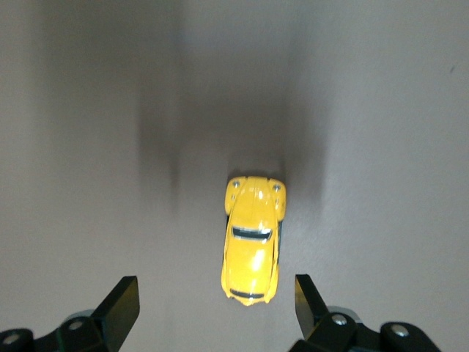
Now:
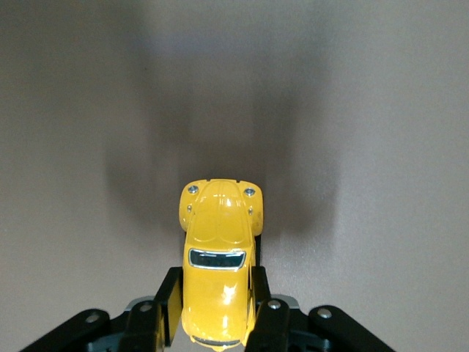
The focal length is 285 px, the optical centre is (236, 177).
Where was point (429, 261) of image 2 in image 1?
[397, 256]
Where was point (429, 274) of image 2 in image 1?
[396, 266]
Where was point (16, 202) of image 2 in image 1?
[92, 200]
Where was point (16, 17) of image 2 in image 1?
[104, 69]
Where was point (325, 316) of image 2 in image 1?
on the gripper
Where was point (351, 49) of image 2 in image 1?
[344, 102]
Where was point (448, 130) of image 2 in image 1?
[412, 162]
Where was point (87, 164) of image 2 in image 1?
[148, 175]
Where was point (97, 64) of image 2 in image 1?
[159, 103]
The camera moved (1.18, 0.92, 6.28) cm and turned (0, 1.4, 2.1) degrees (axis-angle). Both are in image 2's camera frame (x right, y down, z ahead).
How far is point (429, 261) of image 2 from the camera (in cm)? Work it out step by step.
Match in image 1: (397, 256)
Lens distortion: small
Without the rotation = (397, 256) rotated by (0, -1.4, -2.1) degrees = (391, 249)
Parallax in x = 391 - 429 = -38 px
Pixels from centre = 391 - 236 = 155 px
Depth = (focal length * move right - pixels from centre * move ahead) / parallax = (285 * 1.18 - 155 * 6.28) / (-38) = (336.3 - 973.4) / (-38) = -637.1 / (-38) = 16.8 cm
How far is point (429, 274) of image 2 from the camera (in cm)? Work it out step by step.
Match in image 1: (396, 266)
Lens distortion: small
Without the rotation = (396, 266) rotated by (0, -1.4, -2.1) degrees = (390, 259)
Parallax in x = 390 - 429 = -39 px
Pixels from centre = 390 - 236 = 154 px
Depth = (focal length * move right - pixels from centre * move ahead) / parallax = (285 * 1.18 - 154 * 6.28) / (-39) = (336.3 - 967.12) / (-39) = -630.82 / (-39) = 16.2 cm
